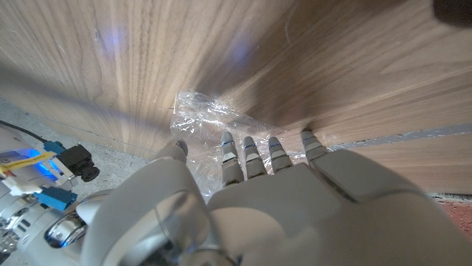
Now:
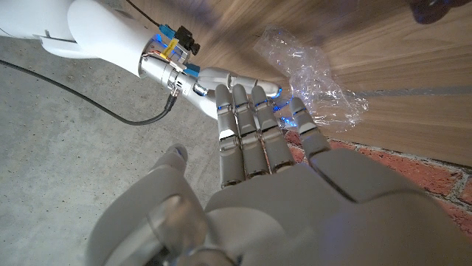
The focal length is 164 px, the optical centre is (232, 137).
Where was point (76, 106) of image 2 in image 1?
out of view
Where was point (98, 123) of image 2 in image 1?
out of view
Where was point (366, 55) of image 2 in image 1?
[327, 104]
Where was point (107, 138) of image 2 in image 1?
out of view
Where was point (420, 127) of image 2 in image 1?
[425, 168]
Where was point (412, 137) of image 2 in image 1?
[416, 178]
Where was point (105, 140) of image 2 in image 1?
out of view
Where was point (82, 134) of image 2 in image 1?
out of view
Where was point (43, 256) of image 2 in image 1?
out of view
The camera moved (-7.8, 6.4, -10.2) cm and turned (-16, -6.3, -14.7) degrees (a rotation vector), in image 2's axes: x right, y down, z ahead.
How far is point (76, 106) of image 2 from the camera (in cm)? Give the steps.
Match in image 1: out of view, so can't triangulate
Depth by eye ≈ 66.6 cm
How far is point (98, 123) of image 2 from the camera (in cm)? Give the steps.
Match in image 1: out of view, so can't triangulate
Depth by eye ≈ 70.6 cm
